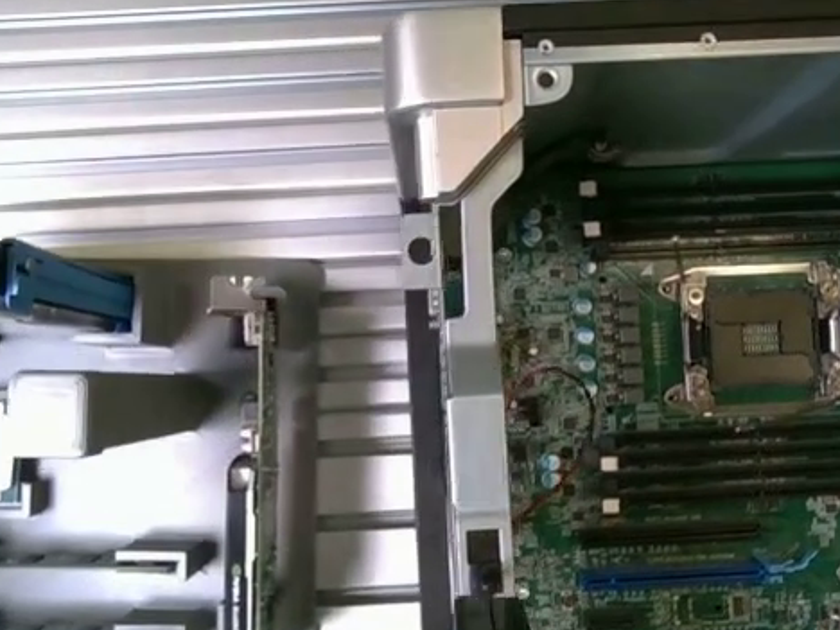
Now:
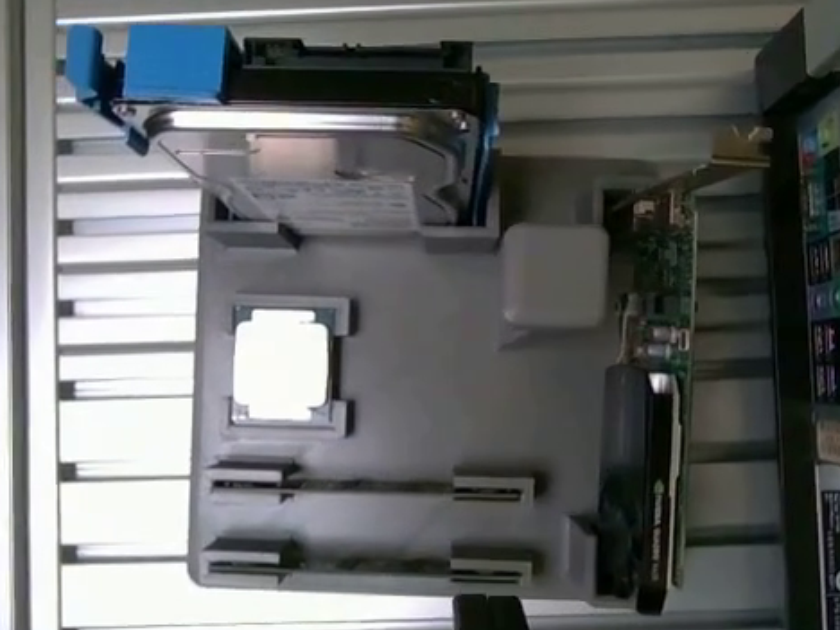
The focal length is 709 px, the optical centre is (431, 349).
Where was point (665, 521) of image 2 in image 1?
[243, 599]
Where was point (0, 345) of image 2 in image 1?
out of view
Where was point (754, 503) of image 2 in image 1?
[398, 565]
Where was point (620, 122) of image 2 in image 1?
[288, 227]
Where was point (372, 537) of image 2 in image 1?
[61, 603]
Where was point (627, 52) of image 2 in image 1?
[295, 164]
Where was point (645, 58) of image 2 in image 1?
[311, 168]
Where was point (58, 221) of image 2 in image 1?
out of view
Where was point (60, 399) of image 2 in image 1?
out of view
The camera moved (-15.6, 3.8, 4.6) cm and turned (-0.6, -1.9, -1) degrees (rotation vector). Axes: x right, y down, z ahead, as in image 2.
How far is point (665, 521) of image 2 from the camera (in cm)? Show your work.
In image 1: (243, 599)
Lens distortion: small
With the camera's turn undone = (243, 599) rotated by (0.6, 1.9, 1) degrees = (264, 586)
Shift in x = 264 − 665 = -401 px
Pixels from centre = 264 − 431 = -167 px
Depth = (focal length × move right − pixels from centre × move ahead) ÷ shift = (709 × (-15.6) − (-167) × 4.6) ÷ (-401) = (-11060.4 − (-768.2)) ÷ (-401) = -10292.2 ÷ (-401) = 25.7 cm
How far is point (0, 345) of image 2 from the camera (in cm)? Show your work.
In image 1: out of view, so can't triangulate
Depth ≈ 34.3 cm
